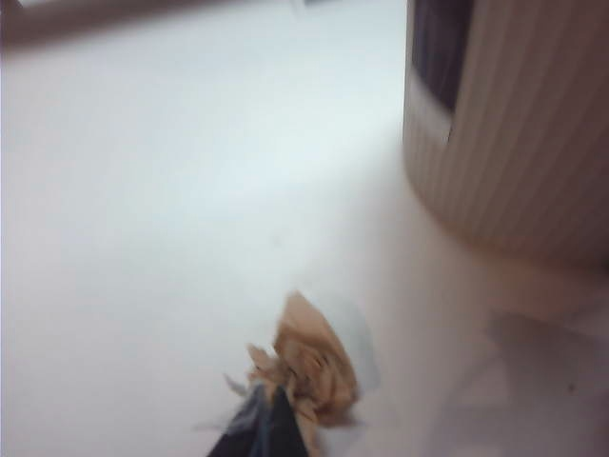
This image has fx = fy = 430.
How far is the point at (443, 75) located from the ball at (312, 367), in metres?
0.16 metres

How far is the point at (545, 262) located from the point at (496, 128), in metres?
0.12 metres

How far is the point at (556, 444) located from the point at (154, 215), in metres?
0.29 metres

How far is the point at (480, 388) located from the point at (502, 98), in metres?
0.15 metres

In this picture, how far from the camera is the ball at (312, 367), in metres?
0.22 metres

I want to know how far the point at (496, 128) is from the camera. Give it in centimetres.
20 centimetres

